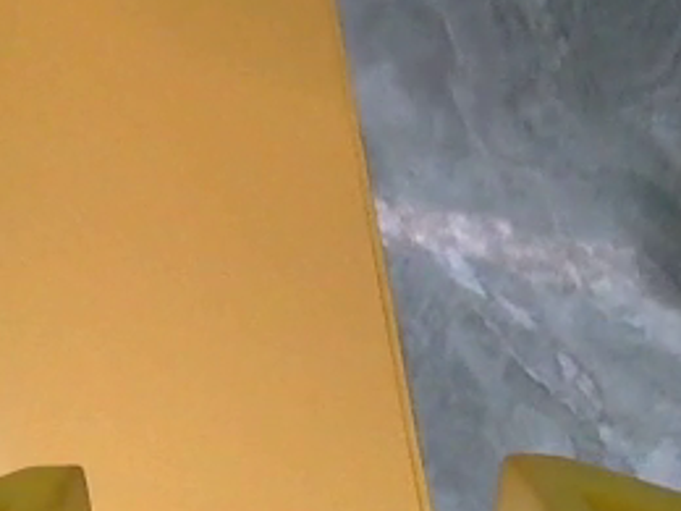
What's the distance from my viewpoint to the paper @ [74, 95] (cm)? Reply in plain English. Answer: Relative to the camera, the paper @ [74, 95] sits at a depth of 13.5 centimeters.
What's the distance from my viewpoint to the point at [504, 334] (cm)? Reply in plain English. Answer: Relative to the camera, the point at [504, 334] sits at a depth of 12.1 centimeters.
What's the distance from my viewpoint to the point at [464, 116] (cm)? Reply in plain English. Answer: Relative to the camera, the point at [464, 116] sits at a depth of 10.9 centimeters.
What's the distance from my viewpoint to the point at [663, 344] (cm)? Reply in plain English. Answer: Relative to the camera, the point at [663, 344] sits at a depth of 11.1 centimeters.
What's the distance from my viewpoint to the point at [548, 19] (cm)? Reply in plain English. Answer: Relative to the camera, the point at [548, 19] sits at a depth of 9.9 centimeters.
What's the distance from my viewpoint to the point at [176, 203] (cm)? Reply in plain English. Answer: Relative to the camera, the point at [176, 203] sits at a depth of 13.6 centimeters.
